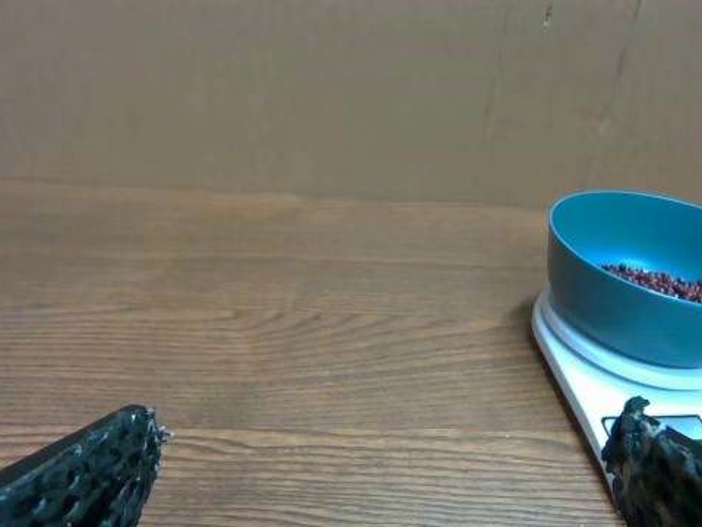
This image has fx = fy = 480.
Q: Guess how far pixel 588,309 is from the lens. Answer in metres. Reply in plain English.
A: Measured from the camera, pixel 588,309 is 0.30 metres away.
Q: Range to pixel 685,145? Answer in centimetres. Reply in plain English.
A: Seen from the camera, pixel 685,145 lies at a depth of 57 centimetres.
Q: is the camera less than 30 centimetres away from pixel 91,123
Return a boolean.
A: False
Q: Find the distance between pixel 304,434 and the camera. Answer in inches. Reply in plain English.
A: From the lens, pixel 304,434 is about 12 inches away.
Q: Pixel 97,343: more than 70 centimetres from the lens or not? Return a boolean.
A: False
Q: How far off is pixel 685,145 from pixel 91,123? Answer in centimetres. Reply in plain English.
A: The estimated distance from pixel 685,145 to pixel 91,123 is 74 centimetres.
